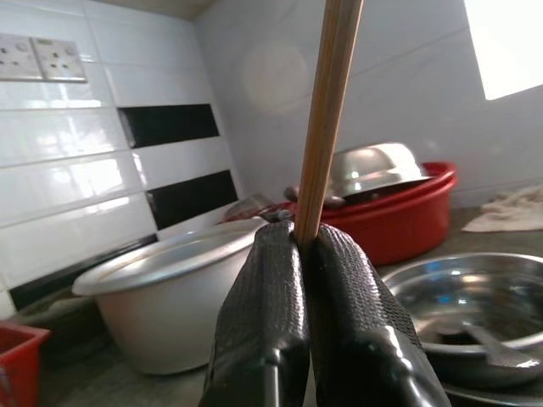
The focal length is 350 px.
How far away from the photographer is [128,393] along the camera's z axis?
367 millimetres

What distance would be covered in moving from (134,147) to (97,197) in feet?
0.472

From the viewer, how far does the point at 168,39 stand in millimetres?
875

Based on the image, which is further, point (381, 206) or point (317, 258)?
point (381, 206)

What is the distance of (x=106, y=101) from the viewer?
2.369ft

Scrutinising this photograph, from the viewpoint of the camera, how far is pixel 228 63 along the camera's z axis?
2.982ft

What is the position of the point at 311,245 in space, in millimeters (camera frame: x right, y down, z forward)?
(10, 11, 86)

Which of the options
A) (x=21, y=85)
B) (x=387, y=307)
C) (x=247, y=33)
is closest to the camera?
(x=387, y=307)

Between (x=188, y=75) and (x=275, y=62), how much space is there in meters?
0.237

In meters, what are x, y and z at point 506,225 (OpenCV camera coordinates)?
(0.355, 0.034, 0.518)

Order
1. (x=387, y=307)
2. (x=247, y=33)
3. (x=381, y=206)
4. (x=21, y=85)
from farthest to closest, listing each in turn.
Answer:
(x=247, y=33) → (x=21, y=85) → (x=381, y=206) → (x=387, y=307)

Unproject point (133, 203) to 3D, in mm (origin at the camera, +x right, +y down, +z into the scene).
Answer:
(-296, 1, 733)

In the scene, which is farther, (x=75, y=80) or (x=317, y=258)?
(x=75, y=80)

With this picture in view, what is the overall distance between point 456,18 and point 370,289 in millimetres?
719

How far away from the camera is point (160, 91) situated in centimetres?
83.0

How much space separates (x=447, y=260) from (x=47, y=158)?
25.85 inches

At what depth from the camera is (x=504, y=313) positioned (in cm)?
28.1

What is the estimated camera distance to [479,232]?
0.531 m

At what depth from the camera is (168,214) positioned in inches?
31.22

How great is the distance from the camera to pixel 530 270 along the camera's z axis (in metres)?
0.282

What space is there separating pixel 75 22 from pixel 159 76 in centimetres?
19.7

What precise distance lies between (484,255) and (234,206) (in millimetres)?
621
